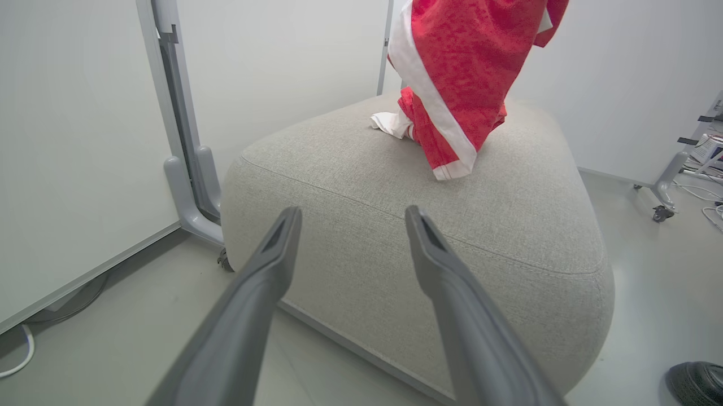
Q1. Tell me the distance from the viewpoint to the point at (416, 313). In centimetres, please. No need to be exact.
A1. 32 centimetres

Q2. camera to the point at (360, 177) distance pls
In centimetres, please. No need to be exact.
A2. 36 centimetres

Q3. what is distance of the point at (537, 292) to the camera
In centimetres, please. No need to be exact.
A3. 27 centimetres

